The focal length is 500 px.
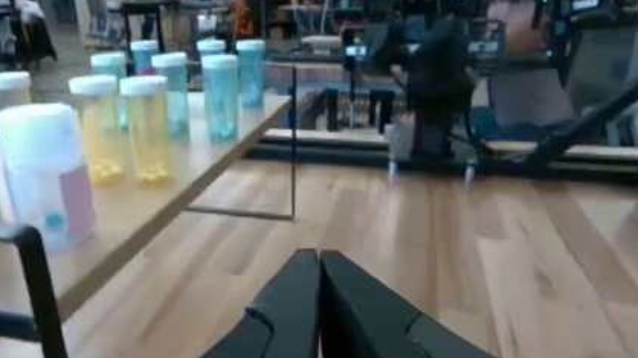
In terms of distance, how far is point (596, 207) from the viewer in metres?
0.625

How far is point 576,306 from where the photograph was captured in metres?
0.427

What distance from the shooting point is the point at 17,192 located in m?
0.207

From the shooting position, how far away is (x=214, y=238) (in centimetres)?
52.8

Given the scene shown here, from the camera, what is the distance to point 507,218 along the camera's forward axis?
1.944ft

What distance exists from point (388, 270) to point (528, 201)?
26.1 centimetres

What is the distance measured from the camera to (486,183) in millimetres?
692

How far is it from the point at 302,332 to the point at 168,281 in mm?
409

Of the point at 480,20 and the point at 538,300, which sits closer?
the point at 538,300

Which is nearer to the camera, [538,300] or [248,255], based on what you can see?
[538,300]

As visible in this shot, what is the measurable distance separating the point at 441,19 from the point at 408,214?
9.48 inches

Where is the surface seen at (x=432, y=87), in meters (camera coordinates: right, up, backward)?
(0.152, 0.123, -0.684)

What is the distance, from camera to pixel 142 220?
0.798 feet

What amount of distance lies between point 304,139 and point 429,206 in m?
0.286

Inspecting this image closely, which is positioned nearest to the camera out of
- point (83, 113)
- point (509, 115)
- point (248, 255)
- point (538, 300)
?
point (83, 113)

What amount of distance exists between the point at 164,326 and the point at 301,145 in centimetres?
47.1

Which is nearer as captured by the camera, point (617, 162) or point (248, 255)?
point (248, 255)

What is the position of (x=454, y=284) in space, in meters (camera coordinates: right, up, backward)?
(0.121, -0.095, -0.455)

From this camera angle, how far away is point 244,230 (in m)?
0.550

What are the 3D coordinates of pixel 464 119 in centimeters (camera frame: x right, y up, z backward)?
(20.9, 8.6, -73.5)

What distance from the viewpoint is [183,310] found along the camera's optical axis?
0.405 metres

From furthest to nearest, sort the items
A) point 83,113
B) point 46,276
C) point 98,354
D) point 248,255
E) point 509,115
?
point 509,115 > point 248,255 > point 98,354 > point 83,113 > point 46,276

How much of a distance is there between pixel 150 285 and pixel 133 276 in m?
0.025
